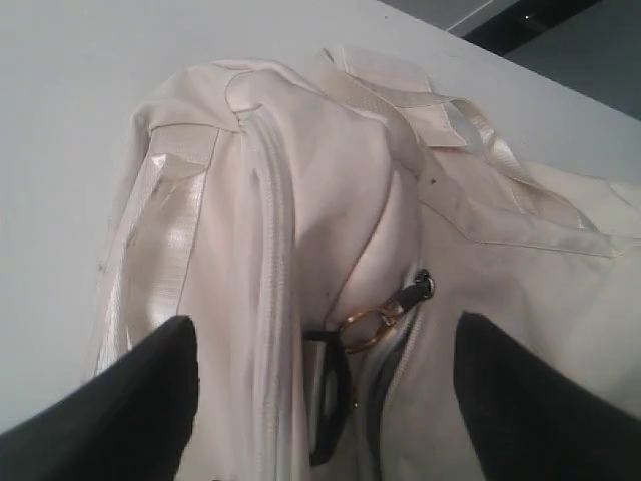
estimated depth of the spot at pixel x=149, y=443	95 mm
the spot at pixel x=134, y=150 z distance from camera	324 mm
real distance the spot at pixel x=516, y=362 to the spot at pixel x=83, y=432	73 mm
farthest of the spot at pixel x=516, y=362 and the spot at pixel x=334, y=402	the spot at pixel x=334, y=402
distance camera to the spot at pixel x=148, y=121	334 mm
